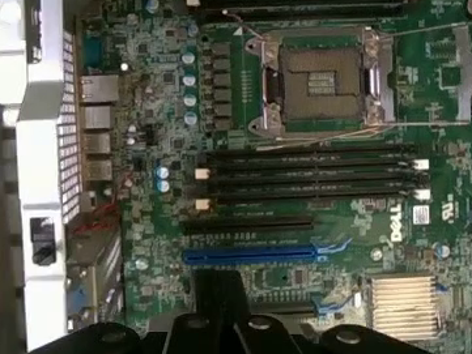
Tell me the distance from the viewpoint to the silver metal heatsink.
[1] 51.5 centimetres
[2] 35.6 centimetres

2

